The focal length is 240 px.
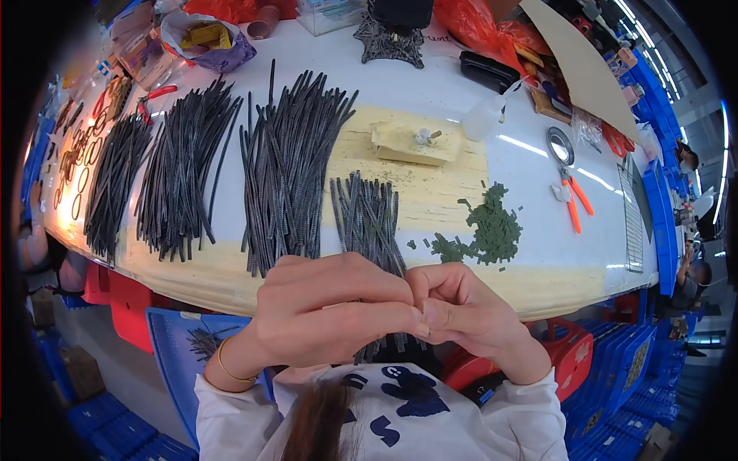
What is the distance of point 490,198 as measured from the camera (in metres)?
0.284

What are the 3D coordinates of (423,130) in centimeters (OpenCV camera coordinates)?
(4.3, -10.6, 23.1)

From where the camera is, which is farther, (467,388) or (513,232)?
(467,388)

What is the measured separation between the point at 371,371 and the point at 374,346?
0.348ft

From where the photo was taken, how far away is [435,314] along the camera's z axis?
0.132m

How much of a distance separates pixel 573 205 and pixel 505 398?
0.326 meters

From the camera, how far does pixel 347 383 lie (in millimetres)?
255

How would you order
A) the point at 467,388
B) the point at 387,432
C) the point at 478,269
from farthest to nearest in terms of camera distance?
the point at 467,388, the point at 478,269, the point at 387,432

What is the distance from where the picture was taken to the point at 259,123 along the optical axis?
0.807ft

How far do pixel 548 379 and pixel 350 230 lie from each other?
0.337 meters

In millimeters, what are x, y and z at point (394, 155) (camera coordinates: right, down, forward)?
(15, -88, 268)

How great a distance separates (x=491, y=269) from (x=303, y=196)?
236mm

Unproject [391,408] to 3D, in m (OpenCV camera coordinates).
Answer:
(0.012, 0.212, 0.225)

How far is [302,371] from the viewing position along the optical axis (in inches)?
13.66

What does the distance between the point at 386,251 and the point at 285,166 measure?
140 millimetres

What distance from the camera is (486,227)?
0.275 meters

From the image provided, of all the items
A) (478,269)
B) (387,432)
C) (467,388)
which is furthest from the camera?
(467,388)

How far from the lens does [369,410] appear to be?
214 millimetres

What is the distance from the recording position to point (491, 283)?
0.884 ft

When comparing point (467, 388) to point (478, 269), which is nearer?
point (478, 269)

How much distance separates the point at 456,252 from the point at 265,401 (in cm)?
30.5

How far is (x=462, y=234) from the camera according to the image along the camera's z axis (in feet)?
0.892
